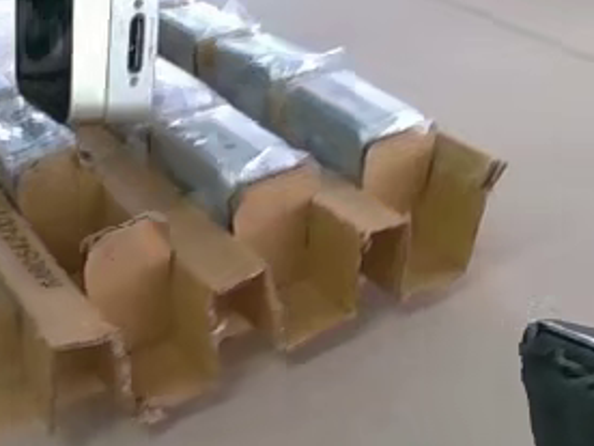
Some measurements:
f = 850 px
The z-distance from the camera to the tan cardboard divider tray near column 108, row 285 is 21.9 cm.
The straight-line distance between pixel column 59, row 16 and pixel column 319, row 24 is 26.1 cm.
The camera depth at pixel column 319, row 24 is 45.6 cm.
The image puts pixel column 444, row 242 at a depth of 27.4 cm.
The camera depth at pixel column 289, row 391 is 23.1 cm.
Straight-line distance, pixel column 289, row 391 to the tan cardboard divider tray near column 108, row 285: 5.7 cm.
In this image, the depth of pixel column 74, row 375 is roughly 22.3 cm.
